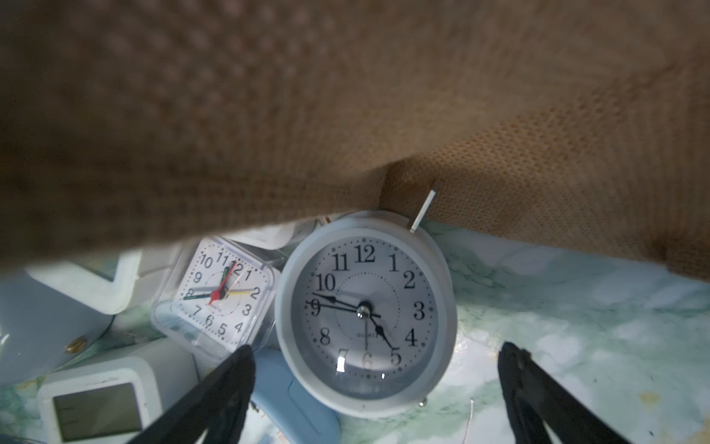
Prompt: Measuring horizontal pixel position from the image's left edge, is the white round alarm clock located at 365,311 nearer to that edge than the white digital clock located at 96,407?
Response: No.

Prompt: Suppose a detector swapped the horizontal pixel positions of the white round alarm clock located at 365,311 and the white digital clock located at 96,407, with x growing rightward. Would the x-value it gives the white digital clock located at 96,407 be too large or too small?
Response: Too large.

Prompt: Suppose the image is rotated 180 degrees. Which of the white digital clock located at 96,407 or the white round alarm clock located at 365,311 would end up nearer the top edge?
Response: The white digital clock.

